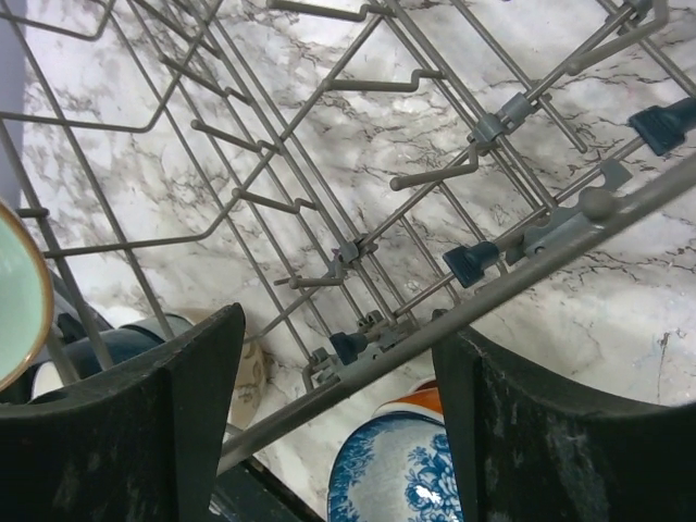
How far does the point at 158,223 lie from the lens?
41.5cm

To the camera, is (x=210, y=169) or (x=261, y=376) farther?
(x=210, y=169)

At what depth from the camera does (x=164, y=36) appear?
0.37 metres

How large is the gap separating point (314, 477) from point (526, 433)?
0.32 metres

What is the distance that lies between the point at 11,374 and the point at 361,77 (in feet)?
0.79

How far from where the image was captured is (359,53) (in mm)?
272

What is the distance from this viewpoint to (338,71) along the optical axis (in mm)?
281

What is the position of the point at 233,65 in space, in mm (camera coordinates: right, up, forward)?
(-93, 156, 334)

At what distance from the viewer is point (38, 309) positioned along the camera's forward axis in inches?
6.26

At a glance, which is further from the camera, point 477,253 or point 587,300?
point 587,300

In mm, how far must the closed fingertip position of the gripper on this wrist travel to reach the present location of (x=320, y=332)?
174

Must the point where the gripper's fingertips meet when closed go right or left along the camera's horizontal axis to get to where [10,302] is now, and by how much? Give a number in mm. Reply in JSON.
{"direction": "left", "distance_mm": 123}

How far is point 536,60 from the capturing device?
21.7 cm

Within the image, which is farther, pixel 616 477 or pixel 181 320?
pixel 181 320

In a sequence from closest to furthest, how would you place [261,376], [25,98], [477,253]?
[477,253]
[261,376]
[25,98]

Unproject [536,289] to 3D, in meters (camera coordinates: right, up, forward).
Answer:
(0.101, -0.014, 0.232)

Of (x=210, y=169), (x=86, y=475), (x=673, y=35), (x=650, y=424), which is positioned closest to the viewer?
(x=650, y=424)

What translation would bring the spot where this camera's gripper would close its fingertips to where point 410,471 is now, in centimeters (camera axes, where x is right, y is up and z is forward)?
(3.8, -9.2, 7.9)

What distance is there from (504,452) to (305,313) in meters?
0.26

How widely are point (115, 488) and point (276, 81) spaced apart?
298mm

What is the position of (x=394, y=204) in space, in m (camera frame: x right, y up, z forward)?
(0.027, 0.038, 0.273)

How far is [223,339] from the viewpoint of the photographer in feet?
0.41

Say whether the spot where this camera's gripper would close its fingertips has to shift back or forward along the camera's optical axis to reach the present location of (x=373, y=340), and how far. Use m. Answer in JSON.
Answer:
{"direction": "forward", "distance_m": 0.041}

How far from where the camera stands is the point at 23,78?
541mm

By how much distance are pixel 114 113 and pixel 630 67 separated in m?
0.45

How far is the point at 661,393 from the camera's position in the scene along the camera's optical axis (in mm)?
205

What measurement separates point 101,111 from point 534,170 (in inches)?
17.25
